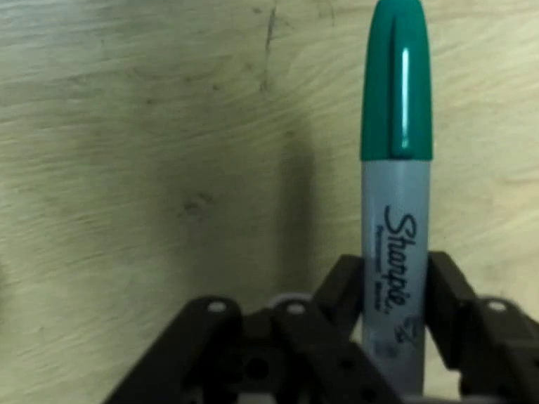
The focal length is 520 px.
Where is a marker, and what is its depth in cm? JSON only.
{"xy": [395, 154], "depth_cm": 14.9}
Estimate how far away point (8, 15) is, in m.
0.240
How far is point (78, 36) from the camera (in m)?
0.252
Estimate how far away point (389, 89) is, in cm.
14.9
